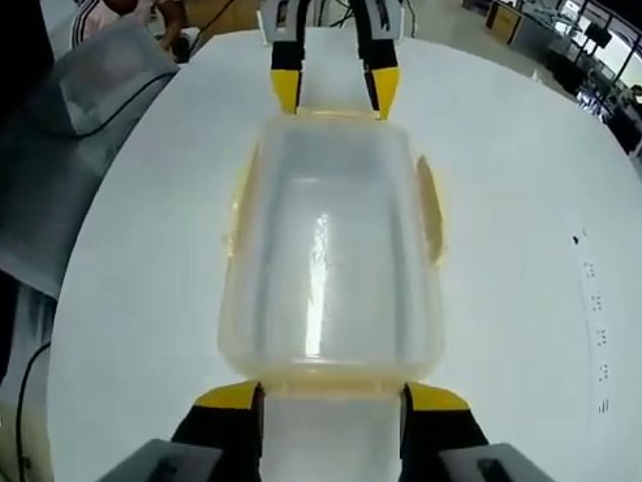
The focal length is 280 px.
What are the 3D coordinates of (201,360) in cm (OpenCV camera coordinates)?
(-8.7, 8.5, 17.1)

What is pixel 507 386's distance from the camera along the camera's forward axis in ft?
0.530

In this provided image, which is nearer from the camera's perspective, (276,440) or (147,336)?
(276,440)

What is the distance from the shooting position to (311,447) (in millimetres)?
146

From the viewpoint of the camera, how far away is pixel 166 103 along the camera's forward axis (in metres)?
0.319

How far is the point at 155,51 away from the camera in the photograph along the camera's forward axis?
34.3 centimetres

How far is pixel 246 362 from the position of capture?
15.4 centimetres

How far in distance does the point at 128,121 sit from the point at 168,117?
101 mm

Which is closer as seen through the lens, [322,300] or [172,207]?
[322,300]

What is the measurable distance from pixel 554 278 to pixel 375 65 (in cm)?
26.3

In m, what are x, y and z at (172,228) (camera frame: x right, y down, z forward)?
(-0.133, -0.012, 0.221)

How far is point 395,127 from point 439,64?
0.859 feet

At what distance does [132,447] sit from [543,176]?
0.539 metres

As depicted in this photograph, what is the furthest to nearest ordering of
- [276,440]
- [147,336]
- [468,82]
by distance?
[468,82], [147,336], [276,440]

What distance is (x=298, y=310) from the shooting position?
166 mm

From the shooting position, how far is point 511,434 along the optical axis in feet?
0.461

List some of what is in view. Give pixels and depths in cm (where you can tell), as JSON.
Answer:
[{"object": "container", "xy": [330, 250], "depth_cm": 18.8}, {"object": "grey cover", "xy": [54, 153]}]

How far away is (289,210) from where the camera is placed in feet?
0.678
